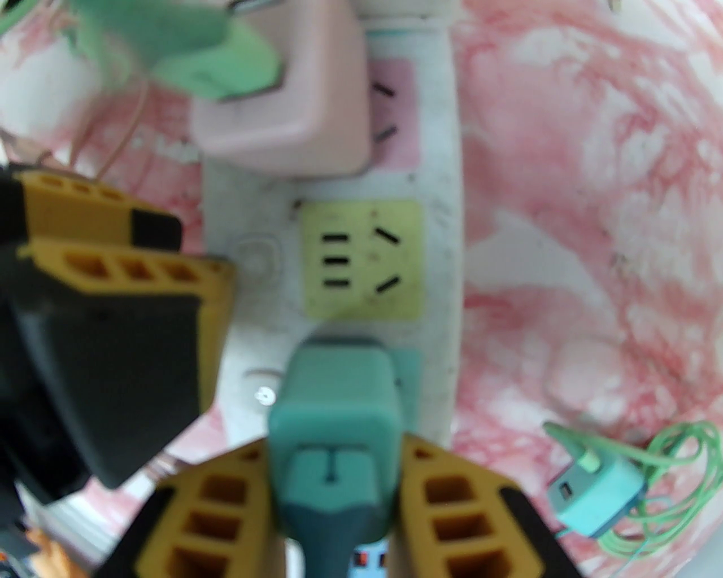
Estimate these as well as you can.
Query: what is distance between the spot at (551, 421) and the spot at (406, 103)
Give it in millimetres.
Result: 131mm
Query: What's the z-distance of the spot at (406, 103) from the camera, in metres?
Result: 0.095m
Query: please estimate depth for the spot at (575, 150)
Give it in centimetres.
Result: 11.6cm
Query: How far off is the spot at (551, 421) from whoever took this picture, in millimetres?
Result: 127mm
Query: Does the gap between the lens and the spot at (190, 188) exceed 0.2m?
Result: no
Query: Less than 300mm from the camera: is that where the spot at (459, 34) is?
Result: yes
